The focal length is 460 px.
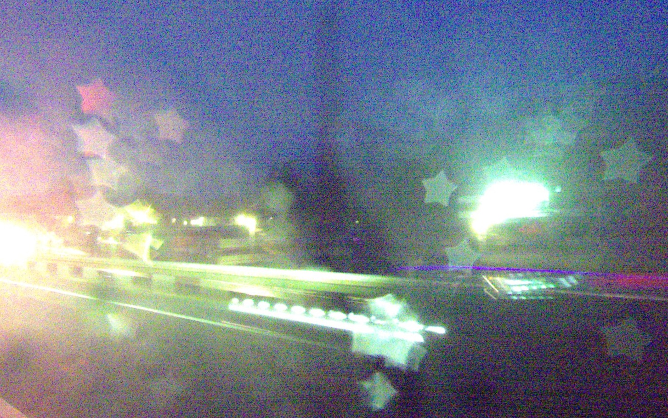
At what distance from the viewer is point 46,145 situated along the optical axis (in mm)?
3215

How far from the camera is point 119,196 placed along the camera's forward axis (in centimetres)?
7739

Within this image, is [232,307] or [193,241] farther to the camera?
[193,241]

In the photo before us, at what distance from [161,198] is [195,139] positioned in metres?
45.5

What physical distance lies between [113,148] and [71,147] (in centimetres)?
44

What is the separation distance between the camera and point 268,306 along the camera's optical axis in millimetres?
24629

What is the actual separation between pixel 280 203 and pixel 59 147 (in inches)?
1817

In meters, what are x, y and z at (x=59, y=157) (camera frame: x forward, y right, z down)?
(3.22, -1.99, -0.36)

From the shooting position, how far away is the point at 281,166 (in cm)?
5134

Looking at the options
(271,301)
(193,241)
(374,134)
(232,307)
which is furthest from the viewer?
(193,241)

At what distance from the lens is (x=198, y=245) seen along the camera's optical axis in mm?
61660

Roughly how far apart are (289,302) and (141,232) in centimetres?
2654

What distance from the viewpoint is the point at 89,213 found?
53.7m

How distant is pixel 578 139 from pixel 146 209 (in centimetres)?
3778

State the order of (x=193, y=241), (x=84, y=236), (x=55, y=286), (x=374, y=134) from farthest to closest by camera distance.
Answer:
(x=193, y=241), (x=84, y=236), (x=374, y=134), (x=55, y=286)

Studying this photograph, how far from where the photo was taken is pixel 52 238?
65.9m

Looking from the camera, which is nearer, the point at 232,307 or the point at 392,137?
the point at 392,137

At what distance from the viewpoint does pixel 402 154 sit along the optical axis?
41.8m

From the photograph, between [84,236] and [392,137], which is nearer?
[392,137]

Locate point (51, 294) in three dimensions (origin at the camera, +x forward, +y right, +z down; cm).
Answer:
(1094, -702, 205)

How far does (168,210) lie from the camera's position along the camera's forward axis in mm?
46167

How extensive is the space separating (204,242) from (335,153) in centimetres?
5179

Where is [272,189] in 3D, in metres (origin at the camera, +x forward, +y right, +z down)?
(47.26, -6.39, -1.93)
